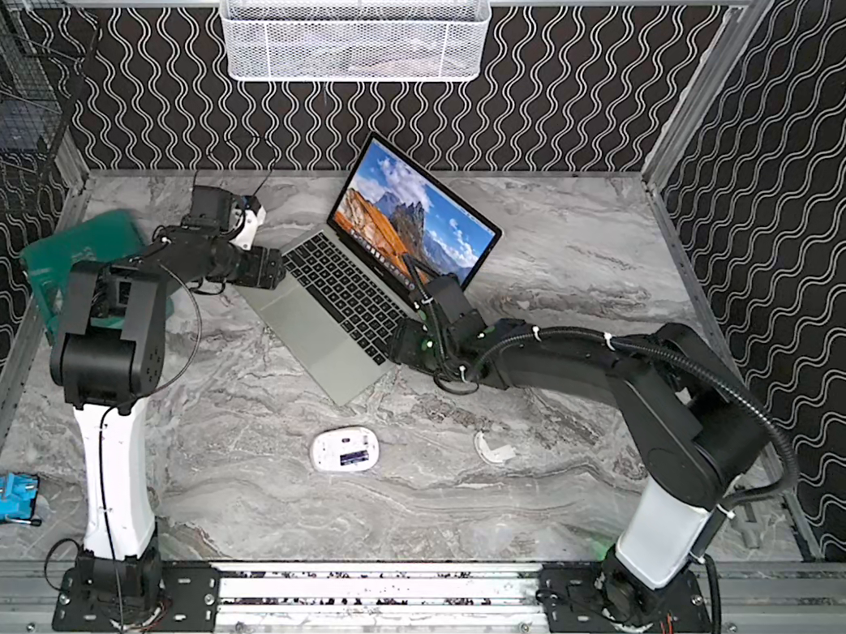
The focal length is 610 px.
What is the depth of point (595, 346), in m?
0.58
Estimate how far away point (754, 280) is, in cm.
97.1
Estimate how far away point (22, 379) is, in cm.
97.1
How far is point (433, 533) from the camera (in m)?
0.81
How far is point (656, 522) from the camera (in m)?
0.58
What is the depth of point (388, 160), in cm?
103.4
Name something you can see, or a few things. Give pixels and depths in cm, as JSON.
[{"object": "white wire mesh basket", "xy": [295, 28], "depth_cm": 104.0}, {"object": "black wire basket", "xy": [3, 104], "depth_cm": 100.4}, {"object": "aluminium base rail", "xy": [242, 602], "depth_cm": 76.8}]
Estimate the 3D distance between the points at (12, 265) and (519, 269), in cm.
88.1
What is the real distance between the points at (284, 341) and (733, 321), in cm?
76.1
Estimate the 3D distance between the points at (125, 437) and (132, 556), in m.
0.15
